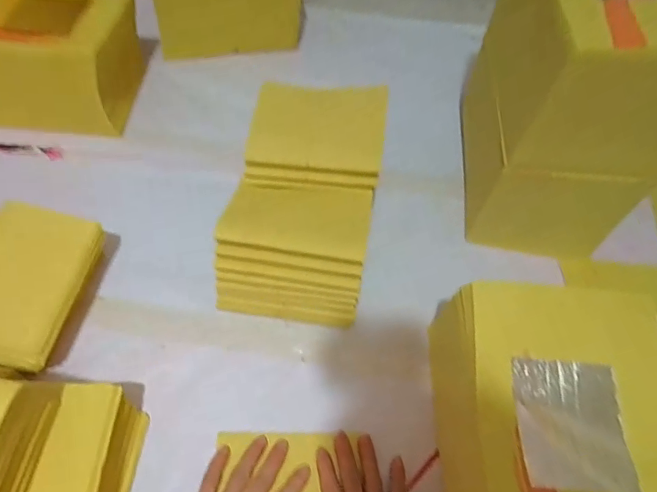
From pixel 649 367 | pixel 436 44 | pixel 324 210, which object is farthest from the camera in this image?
pixel 436 44

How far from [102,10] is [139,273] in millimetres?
365

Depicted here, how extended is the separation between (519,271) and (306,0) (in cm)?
67.6

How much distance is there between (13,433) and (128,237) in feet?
1.086

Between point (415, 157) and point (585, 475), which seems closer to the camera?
point (585, 475)

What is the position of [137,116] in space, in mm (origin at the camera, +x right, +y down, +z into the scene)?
(-290, -197, 695)

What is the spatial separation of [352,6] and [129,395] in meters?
0.809

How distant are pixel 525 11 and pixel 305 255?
1.084 feet

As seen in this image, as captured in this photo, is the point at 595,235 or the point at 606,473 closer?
the point at 606,473

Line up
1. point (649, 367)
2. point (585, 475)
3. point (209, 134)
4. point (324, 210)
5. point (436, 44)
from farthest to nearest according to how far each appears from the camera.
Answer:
point (436, 44), point (209, 134), point (324, 210), point (649, 367), point (585, 475)

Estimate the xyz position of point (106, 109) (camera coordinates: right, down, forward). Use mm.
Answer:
(-320, -197, 654)

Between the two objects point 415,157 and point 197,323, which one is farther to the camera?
point 415,157

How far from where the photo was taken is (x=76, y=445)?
1.323 ft

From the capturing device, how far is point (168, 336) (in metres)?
0.527

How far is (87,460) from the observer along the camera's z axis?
0.398 m

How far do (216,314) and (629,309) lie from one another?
41.0 cm

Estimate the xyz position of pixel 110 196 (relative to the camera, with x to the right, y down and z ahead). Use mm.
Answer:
(-308, -70, 642)

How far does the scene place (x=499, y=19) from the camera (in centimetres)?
57.4

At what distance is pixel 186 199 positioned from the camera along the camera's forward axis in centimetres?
66.0

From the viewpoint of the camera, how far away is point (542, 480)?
37.8cm

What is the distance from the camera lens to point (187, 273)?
64.6 cm

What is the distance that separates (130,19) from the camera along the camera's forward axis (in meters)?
0.670

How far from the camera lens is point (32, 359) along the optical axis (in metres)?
0.459
